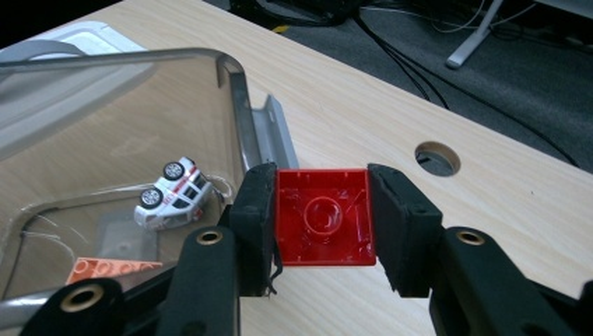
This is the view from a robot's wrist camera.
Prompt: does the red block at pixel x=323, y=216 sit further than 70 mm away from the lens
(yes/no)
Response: Yes.

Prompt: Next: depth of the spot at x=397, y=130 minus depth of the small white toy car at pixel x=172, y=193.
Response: About 115 mm.

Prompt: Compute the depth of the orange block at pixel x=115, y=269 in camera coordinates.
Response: About 222 mm.

